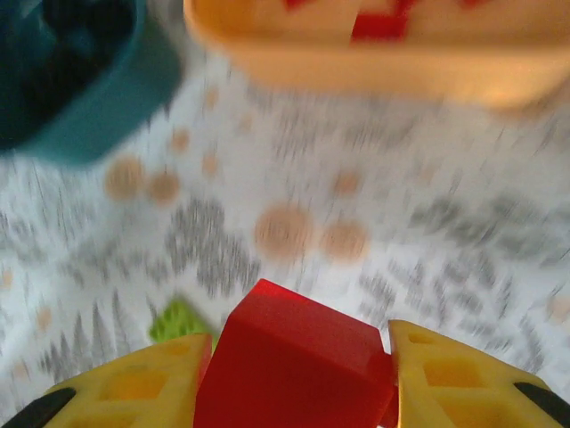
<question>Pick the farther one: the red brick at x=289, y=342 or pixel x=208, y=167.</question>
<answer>pixel x=208, y=167</answer>
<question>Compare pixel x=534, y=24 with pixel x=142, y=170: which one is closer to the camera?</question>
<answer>pixel x=534, y=24</answer>
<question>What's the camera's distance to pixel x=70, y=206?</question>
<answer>roughly 11.7in</answer>
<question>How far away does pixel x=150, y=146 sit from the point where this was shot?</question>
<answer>roughly 11.2in</answer>
